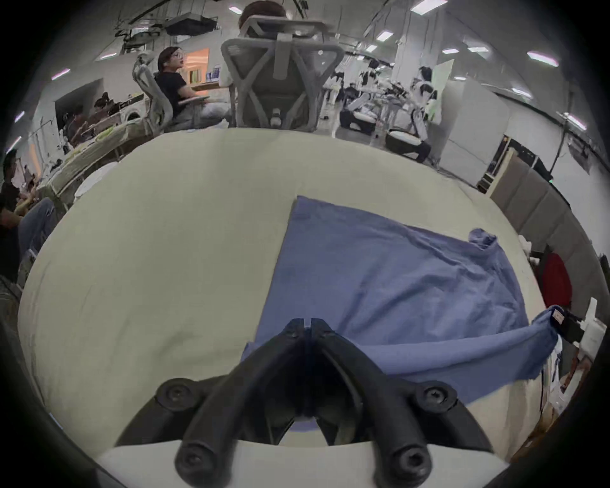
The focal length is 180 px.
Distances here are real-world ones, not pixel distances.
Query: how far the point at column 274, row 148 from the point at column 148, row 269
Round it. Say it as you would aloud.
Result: fifty-one centimetres
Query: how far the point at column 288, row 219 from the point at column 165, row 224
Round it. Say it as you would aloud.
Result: twenty-four centimetres
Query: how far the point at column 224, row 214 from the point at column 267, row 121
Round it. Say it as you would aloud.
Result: seventy-four centimetres
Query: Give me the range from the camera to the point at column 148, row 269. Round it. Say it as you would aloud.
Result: twenty-one centimetres
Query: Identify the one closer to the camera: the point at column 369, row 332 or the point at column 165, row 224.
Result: the point at column 369, row 332
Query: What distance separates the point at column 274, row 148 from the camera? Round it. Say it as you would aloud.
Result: fifty-four centimetres
